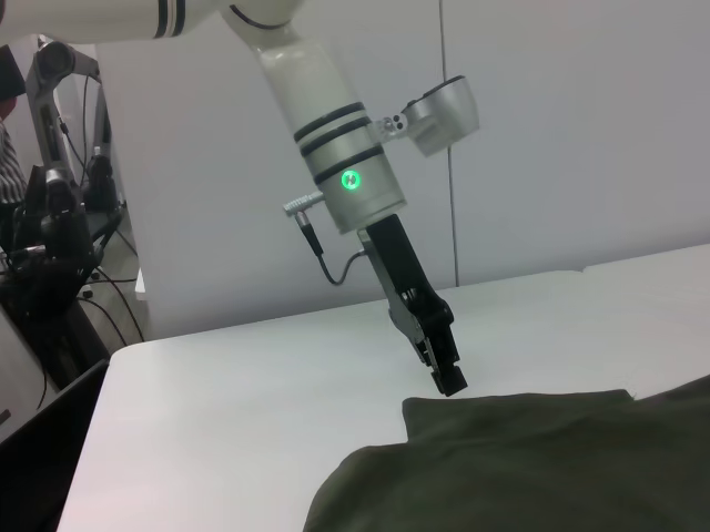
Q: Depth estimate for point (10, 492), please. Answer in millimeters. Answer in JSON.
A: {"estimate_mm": 631}
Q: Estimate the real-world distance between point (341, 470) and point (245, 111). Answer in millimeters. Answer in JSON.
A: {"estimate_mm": 463}
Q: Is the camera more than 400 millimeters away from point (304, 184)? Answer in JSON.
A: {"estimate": true}
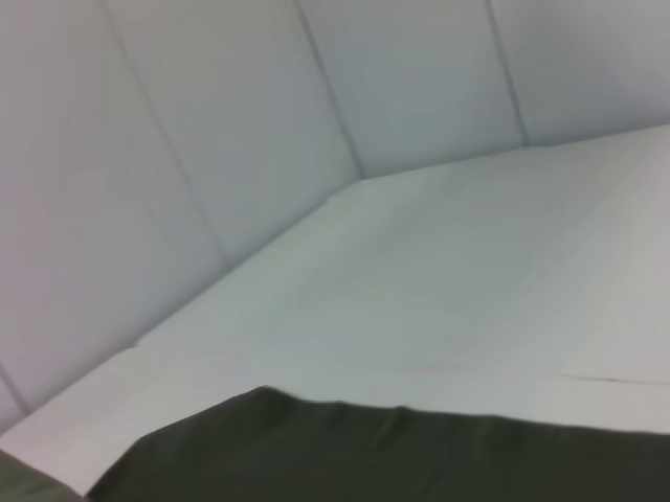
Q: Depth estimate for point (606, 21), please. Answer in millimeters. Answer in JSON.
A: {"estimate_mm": 910}
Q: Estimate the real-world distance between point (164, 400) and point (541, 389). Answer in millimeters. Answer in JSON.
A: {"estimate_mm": 446}
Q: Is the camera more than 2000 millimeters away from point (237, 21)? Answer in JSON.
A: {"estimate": false}
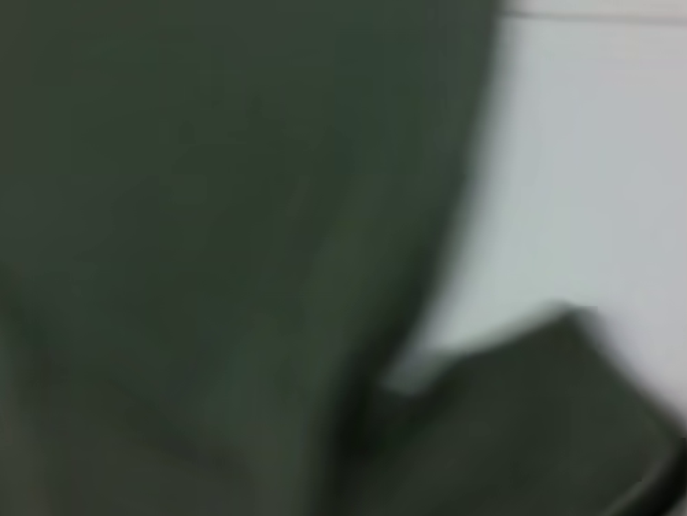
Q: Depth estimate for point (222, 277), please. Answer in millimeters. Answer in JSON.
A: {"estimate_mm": 326}
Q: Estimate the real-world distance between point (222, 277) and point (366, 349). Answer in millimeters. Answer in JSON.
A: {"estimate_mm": 68}
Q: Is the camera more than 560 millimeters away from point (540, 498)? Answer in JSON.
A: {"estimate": false}
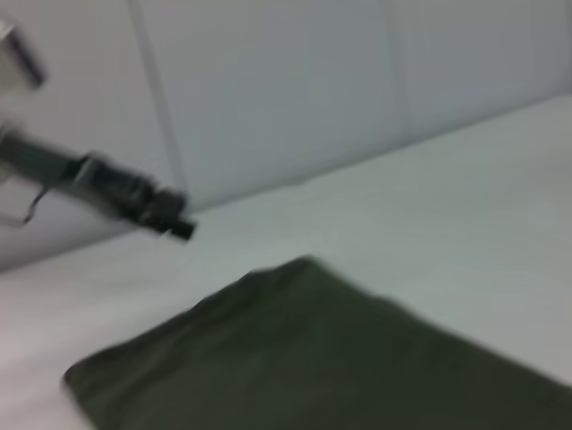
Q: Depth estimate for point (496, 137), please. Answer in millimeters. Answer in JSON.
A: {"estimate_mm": 1053}
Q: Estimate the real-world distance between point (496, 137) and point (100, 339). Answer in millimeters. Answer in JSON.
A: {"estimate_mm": 695}
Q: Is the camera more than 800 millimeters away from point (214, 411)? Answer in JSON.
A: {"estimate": false}
